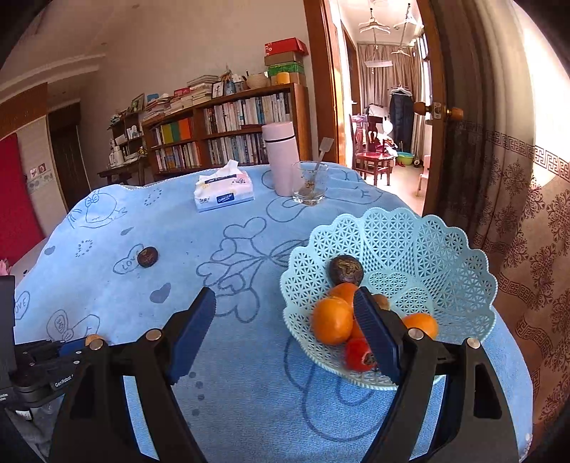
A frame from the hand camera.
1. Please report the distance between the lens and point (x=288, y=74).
Roughly 103.9 cm
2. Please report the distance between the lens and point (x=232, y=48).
Roughly 111.3 cm
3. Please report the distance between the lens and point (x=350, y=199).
Roughly 41.8 cm
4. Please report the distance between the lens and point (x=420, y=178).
Roughly 229.4 cm
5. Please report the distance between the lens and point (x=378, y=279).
Roughly 23.5 cm
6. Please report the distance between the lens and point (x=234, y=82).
Roughly 121.4 cm
